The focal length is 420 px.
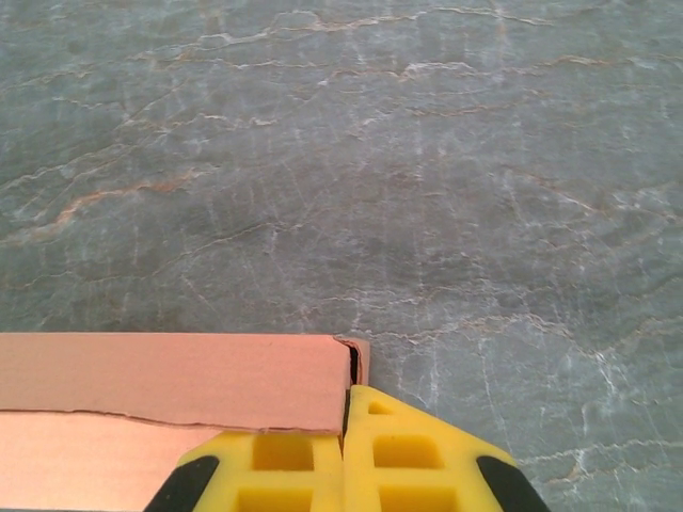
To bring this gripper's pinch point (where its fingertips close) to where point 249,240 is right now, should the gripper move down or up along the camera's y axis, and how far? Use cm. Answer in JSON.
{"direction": "up", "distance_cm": 4.2}

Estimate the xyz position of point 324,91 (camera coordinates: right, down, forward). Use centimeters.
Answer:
(-1.2, -9.5, 24.6)

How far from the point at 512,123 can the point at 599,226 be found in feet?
0.232

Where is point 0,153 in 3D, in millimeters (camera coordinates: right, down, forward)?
(-218, -63, 261)

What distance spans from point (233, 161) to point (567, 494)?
9.18 inches

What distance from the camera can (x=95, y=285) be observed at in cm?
23.0

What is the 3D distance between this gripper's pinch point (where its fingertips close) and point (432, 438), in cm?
2.8

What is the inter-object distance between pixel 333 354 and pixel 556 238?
0.501 ft

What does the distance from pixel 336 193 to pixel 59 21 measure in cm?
23.6

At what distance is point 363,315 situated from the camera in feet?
0.685

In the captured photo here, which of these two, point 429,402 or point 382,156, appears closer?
point 429,402

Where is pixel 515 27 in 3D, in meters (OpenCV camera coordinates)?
(0.100, -0.132, 0.243)

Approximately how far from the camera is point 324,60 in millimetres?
251

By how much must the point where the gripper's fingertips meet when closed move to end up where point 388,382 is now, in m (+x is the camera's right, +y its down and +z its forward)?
(0.020, 0.027, 0.106)

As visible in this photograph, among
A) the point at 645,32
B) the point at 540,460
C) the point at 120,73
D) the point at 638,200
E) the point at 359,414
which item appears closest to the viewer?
the point at 359,414

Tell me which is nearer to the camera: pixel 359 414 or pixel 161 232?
pixel 359 414

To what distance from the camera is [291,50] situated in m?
0.256

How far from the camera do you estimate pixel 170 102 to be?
0.256 metres

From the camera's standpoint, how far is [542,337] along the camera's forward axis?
0.197 meters

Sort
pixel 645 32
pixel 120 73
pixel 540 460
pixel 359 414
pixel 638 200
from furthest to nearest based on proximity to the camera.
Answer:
pixel 120 73 > pixel 645 32 > pixel 638 200 > pixel 540 460 > pixel 359 414

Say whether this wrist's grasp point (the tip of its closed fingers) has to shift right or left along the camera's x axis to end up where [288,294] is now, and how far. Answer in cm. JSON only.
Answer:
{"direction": "left", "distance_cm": 3.0}

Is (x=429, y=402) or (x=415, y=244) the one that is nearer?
(x=429, y=402)

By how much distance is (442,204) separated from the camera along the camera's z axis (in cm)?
21.9

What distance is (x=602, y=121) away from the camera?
22.2cm

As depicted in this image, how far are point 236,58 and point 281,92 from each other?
0.041 metres

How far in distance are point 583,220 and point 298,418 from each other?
19.2 cm

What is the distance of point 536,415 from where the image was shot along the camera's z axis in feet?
0.618
